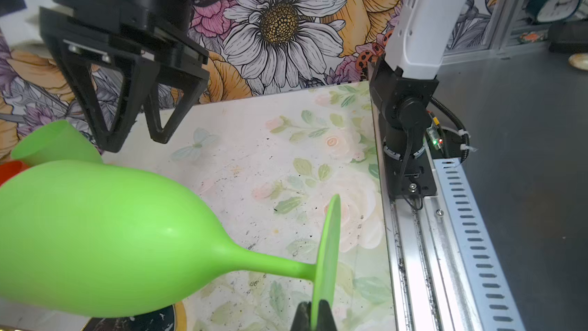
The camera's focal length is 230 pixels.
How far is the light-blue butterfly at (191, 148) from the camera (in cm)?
52.9
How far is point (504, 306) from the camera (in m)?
0.263
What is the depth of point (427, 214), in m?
0.344
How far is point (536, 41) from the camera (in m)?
0.535
